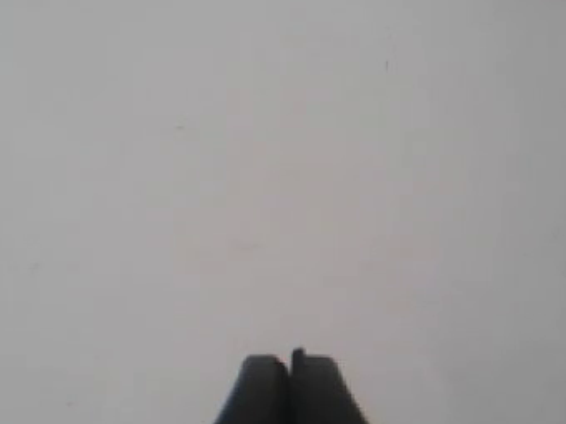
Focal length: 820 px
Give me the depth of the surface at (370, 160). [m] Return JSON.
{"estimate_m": 0.339}
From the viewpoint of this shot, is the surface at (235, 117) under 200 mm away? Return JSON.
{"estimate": false}
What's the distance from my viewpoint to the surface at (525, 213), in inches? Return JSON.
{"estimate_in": 12.2}
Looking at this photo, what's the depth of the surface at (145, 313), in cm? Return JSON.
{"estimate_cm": 29.6}
